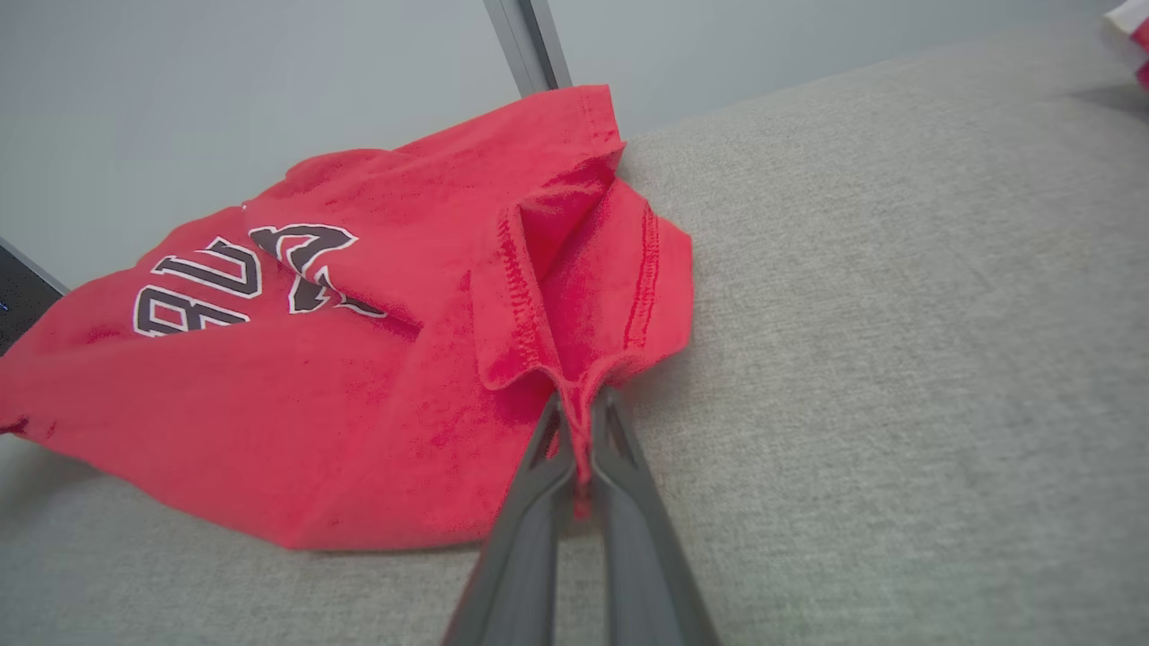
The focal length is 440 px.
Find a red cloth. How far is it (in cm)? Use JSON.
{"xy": [320, 424], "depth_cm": 14.9}
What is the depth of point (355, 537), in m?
0.119
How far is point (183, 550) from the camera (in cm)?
14.7
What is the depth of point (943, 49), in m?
0.232
